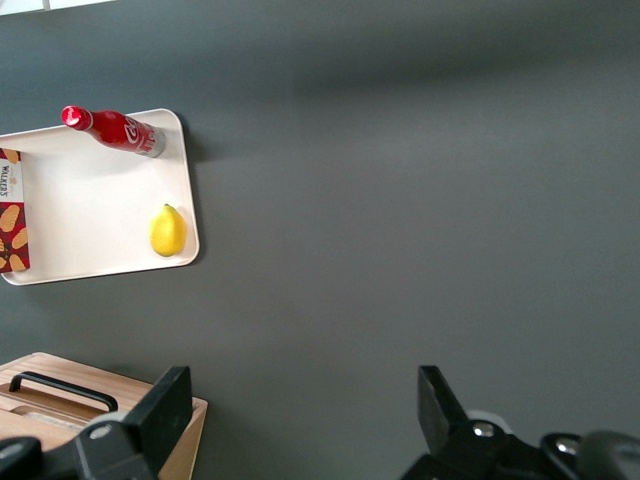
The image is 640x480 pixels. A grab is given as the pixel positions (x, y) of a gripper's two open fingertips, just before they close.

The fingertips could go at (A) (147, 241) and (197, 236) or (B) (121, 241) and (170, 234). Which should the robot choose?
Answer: A

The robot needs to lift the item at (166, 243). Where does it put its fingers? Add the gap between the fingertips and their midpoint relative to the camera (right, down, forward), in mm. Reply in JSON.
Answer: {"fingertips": [[153, 214], [194, 238]], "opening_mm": 82, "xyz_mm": [-254, -24, 648]}

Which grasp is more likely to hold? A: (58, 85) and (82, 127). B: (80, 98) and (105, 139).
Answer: B

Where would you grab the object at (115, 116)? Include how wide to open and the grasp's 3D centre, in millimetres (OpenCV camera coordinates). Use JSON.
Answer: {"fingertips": [[89, 145], [96, 100]], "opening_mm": 60, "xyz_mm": [-307, -155, 505]}

